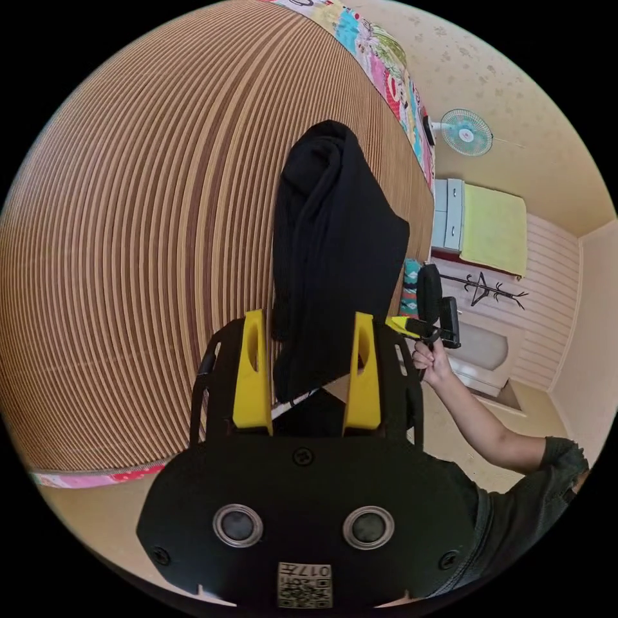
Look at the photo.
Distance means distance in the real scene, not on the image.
- Quick check: how far is point [448, 201] from point [191, 284]?
- Around 2511 mm.
- Are the camera and point [260, 302] less than 100 mm apart? (Y/N)
- N.
- Give me the range from the camera to point [170, 427].
- Around 194 mm.
- How far away does point [179, 431] sit from the point where this was shot?
- Around 205 mm.
- please estimate depth for point [196, 344]
- Around 203 mm.
- distance from camera to point [177, 340]?
- Around 185 mm.
